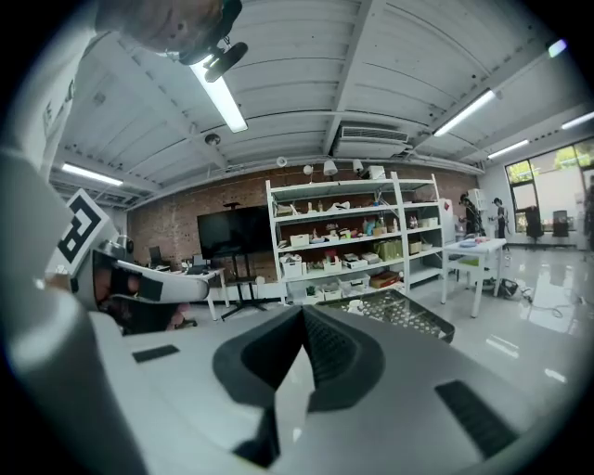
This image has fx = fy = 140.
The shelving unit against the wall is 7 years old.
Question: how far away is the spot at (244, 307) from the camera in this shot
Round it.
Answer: Around 2.2 m.

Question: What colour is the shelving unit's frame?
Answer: White

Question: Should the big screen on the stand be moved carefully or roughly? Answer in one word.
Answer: Carefully

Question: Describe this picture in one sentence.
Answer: A fisheye view over a gripper shows a bright room with shelves full of assorted items, a large dark screen on a stand, white tables and a brick wall.

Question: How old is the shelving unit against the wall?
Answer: 7 years old

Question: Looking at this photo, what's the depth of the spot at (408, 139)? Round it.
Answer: It's about 2.2 m away.

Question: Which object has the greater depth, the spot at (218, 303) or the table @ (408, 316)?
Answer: The farther one is the spot at (218, 303).

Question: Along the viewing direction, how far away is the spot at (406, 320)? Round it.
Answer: I'd estimate 0.6 m.

